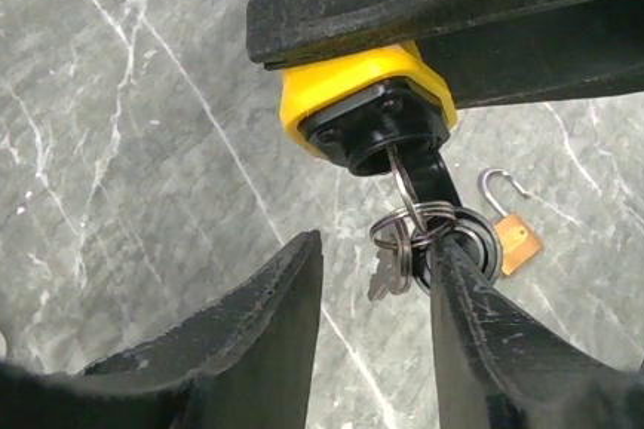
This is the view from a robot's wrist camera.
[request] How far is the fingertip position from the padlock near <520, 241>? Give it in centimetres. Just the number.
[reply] 28.6
